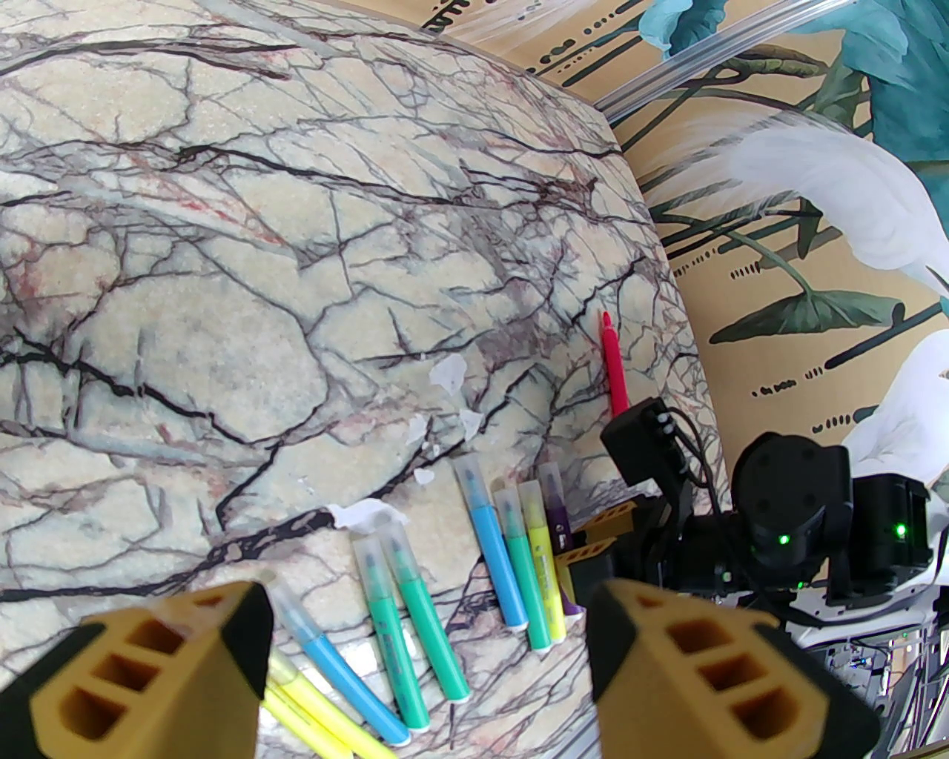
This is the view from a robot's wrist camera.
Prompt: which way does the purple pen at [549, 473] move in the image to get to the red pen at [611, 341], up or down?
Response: Up

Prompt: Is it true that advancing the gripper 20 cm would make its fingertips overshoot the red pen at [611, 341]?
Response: No

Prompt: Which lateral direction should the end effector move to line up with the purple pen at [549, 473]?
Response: Right

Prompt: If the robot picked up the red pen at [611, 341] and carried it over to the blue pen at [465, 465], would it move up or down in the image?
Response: Down

